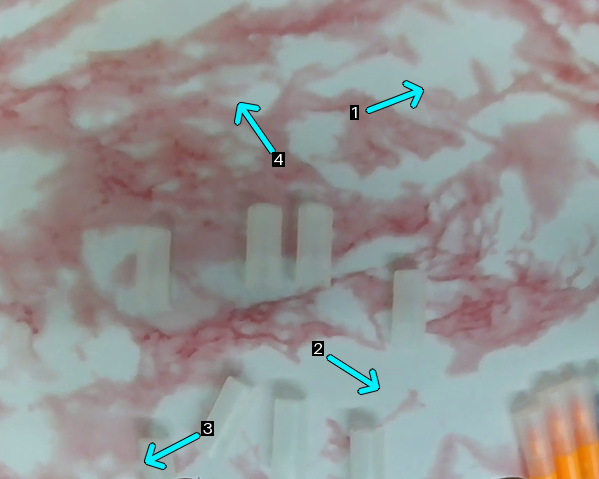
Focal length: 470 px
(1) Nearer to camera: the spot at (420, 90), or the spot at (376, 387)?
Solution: The spot at (376, 387).
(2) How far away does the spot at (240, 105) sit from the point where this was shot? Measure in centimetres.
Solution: 23.3 centimetres.
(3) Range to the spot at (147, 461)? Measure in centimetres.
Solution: 19.3 centimetres.
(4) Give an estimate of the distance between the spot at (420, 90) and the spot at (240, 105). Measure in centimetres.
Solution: 9.5 centimetres.
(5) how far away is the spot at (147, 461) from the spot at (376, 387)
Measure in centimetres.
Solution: 11.3 centimetres.
